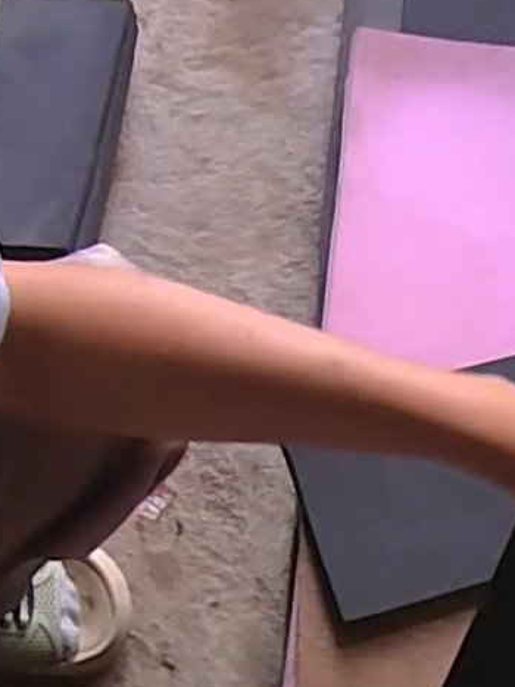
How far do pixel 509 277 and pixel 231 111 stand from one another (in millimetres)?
347

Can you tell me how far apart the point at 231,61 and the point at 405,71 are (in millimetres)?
214

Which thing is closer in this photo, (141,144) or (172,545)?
(172,545)

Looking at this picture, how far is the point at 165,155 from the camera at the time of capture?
2.804 ft

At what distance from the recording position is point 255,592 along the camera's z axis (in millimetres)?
681

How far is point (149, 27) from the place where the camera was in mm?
929

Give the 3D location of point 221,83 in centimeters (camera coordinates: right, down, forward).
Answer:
(-3.9, -27.0, 89.5)

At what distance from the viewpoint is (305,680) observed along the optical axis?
0.572 m

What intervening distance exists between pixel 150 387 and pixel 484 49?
1.984 ft

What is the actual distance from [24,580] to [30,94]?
0.443m

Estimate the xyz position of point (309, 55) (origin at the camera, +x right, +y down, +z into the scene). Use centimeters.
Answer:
(5.3, -30.2, 91.1)

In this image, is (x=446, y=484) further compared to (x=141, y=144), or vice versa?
(x=141, y=144)

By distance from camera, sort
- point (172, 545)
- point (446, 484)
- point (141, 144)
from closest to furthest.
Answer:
point (446, 484), point (172, 545), point (141, 144)

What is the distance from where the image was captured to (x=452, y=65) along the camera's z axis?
790 mm

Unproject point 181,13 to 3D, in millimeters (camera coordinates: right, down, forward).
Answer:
(-84, -357, 936)

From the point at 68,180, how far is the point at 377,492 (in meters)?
0.392

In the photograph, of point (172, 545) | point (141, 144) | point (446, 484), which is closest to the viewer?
point (446, 484)

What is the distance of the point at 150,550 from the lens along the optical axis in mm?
695

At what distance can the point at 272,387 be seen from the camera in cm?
31.7

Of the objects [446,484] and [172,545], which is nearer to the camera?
[446,484]

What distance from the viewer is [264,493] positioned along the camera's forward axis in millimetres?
712

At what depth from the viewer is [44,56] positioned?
80.2cm
